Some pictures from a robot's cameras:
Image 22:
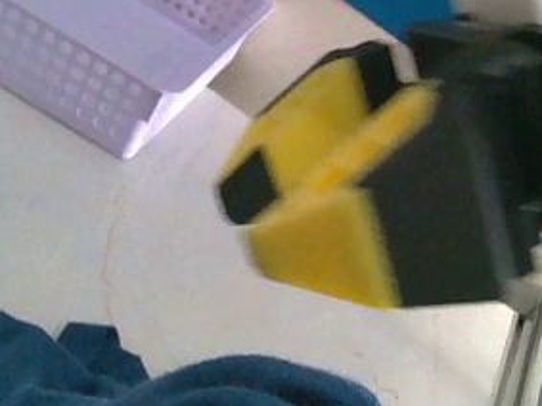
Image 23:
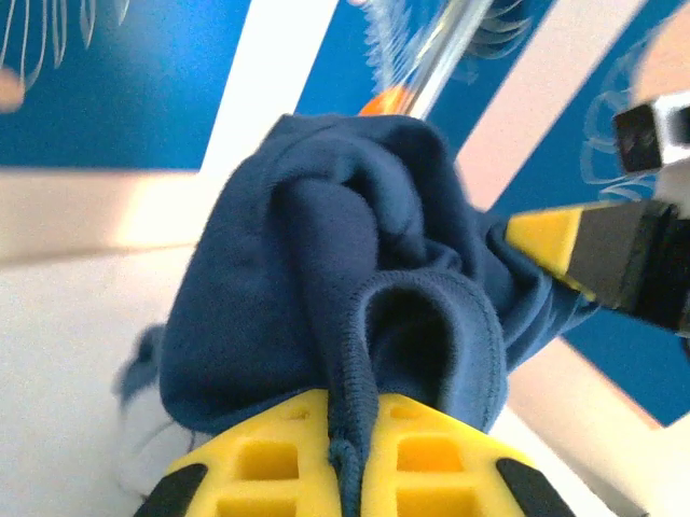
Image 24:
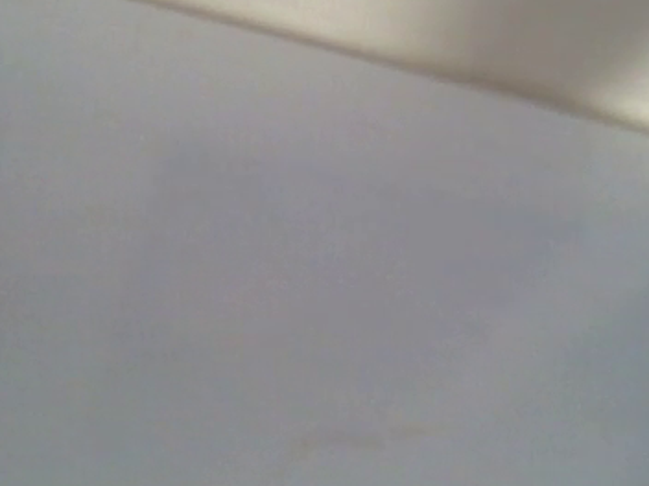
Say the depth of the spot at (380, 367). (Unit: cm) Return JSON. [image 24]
{"answer_cm": 36.0}
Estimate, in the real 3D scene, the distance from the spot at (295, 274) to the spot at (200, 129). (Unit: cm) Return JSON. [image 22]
{"answer_cm": 50.2}
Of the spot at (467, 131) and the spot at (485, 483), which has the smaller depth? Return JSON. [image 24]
{"answer": "spot at (485, 483)"}
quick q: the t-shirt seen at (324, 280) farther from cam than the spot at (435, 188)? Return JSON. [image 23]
{"answer": false}
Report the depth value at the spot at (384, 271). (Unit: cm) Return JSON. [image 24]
{"answer_cm": 39.9}
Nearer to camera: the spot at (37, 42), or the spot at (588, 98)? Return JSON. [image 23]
{"answer": "spot at (37, 42)"}
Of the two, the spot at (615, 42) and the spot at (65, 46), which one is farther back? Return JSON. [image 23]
{"answer": "spot at (615, 42)"}
